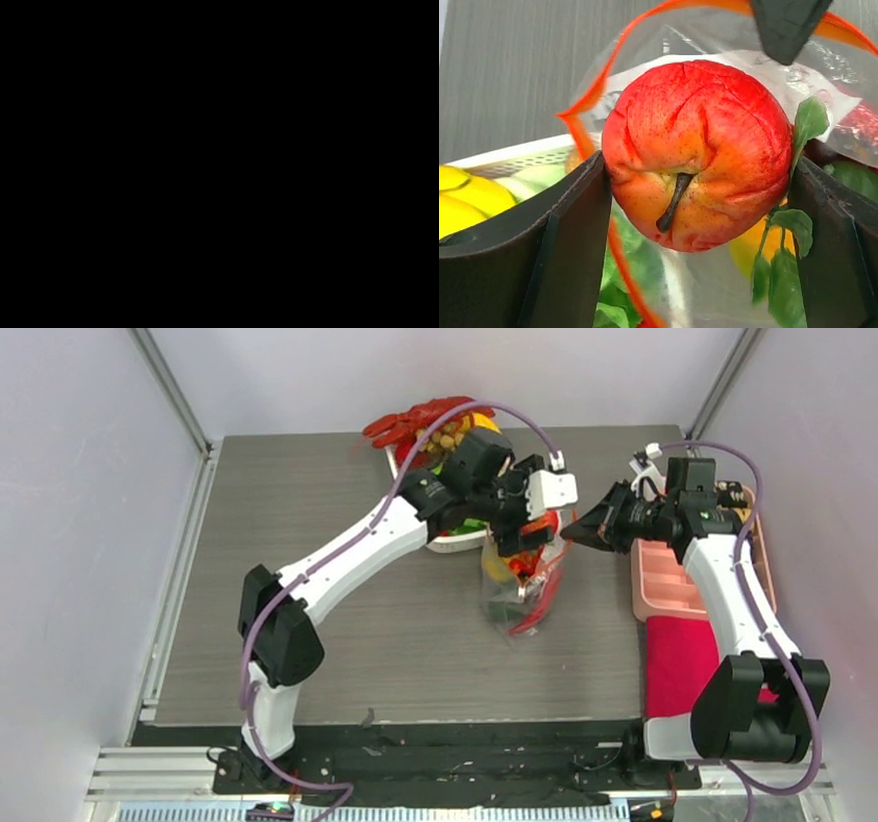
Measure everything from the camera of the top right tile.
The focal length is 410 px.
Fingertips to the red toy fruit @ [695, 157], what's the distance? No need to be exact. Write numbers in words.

Three centimetres.

